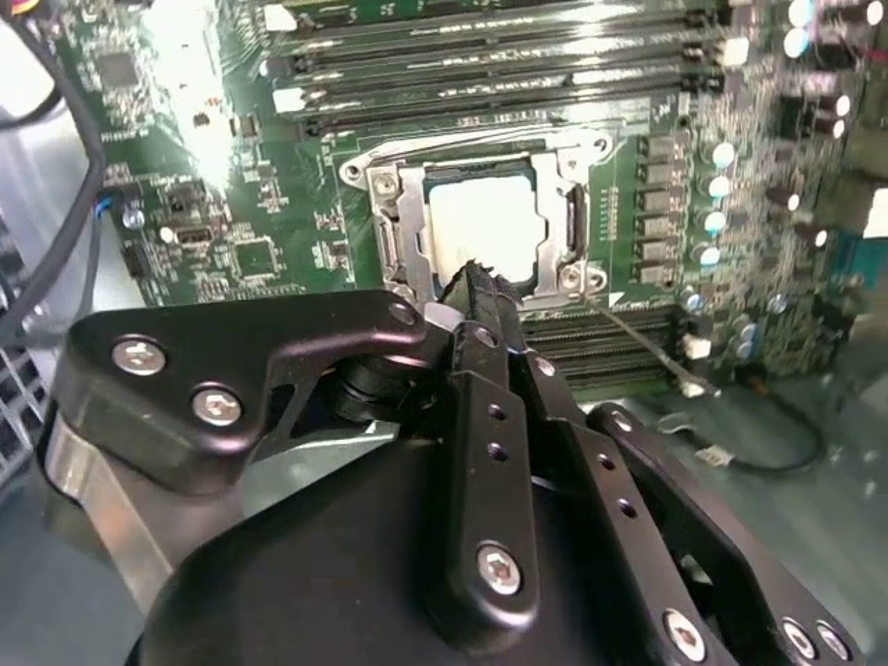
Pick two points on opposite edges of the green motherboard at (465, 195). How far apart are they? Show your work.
Actual size: about 27.2 cm
Opposite edges: (125, 195), (817, 195)
Apparent size = 817 - 125 = 692 px
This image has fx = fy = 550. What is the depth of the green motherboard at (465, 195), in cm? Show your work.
Depth = focal length * actual size / apparent size = 550 * 27.2 / 692 = 21.6 cm
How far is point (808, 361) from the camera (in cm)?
25.8
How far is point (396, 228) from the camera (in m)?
0.213
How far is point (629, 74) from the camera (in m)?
0.194
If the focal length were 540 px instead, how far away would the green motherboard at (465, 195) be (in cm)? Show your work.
Depth = focal length * actual size / apparent size = 540 * 27.2 / 692 = 21.2 cm
